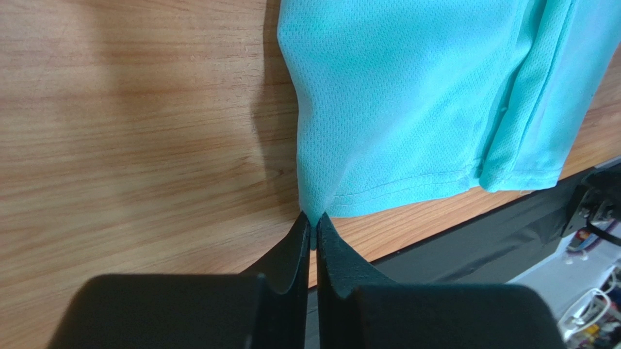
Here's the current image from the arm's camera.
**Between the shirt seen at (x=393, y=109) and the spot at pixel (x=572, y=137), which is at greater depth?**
the spot at pixel (x=572, y=137)

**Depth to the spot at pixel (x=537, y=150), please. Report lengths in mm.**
approximately 216 millimeters

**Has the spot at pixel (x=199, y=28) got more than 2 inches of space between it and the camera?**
yes

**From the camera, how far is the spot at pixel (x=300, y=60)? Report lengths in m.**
approximately 0.11 meters

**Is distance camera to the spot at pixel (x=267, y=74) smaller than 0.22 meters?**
yes

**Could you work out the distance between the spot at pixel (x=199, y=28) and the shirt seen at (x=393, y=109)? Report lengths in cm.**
approximately 8 centimeters

